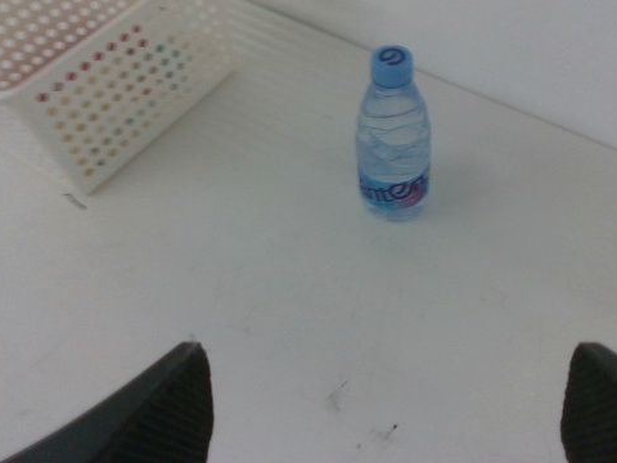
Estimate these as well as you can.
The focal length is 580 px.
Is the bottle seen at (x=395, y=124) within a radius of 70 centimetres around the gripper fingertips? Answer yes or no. Yes
